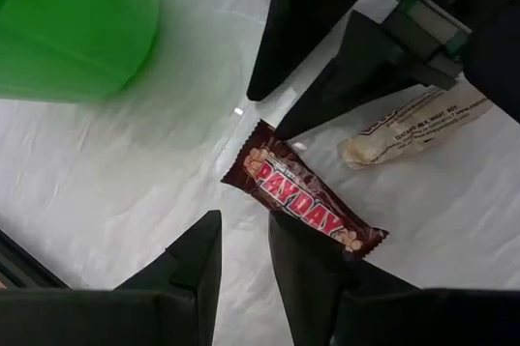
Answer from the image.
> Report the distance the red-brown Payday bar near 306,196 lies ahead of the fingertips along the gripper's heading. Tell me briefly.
79 millimeters or so.
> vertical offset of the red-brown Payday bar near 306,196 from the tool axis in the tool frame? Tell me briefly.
Move 22 millimeters down.
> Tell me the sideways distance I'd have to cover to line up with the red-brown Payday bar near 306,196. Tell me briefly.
44 millimeters right.
